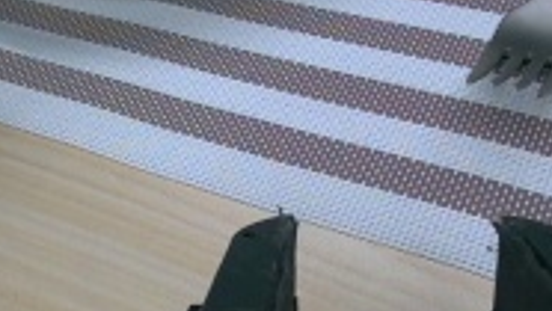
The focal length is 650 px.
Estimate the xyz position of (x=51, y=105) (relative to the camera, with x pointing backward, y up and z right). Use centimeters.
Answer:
(-21.0, 1.5, -6.9)

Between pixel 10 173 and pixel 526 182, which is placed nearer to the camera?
pixel 526 182

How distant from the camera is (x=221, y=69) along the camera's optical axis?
0.662 ft

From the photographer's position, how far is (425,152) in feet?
0.550

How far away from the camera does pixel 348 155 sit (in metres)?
0.173

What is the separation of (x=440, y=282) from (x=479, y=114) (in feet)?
0.165

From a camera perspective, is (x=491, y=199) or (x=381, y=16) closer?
(x=491, y=199)

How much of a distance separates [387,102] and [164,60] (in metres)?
0.073

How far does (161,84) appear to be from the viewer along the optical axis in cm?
20.4

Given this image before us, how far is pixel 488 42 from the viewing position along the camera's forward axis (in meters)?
0.184

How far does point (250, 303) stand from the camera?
7.4cm

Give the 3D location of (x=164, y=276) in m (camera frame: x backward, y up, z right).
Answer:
(-0.165, -0.031, -0.028)

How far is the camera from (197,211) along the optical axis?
0.174m

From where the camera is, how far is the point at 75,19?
231mm

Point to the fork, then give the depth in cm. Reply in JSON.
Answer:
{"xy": [544, 25], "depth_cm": 17.9}

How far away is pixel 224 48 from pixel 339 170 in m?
0.061

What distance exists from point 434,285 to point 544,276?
0.236 ft
